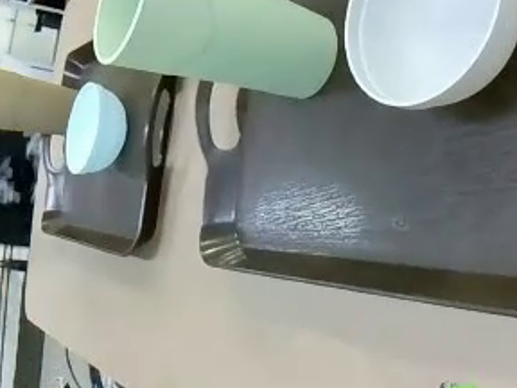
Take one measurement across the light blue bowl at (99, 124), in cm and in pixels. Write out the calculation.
Physical size ≈ 10.2 cm
Edges: (91, 172), (102, 86)
Apparent size = √((102 − 91)² + (172 − 86)²) = 87 px
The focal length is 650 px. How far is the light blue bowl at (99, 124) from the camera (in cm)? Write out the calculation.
Distance = focal length × physical size / apparent size = 650 × 10.2 / 87 = 76.2 cm
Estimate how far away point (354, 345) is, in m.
0.43
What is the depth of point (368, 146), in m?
0.43
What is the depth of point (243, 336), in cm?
53.8
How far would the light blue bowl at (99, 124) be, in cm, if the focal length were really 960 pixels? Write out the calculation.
Distance = focal length × physical size / apparent size = 960 × 10.2 / 87 = 112.6 cm
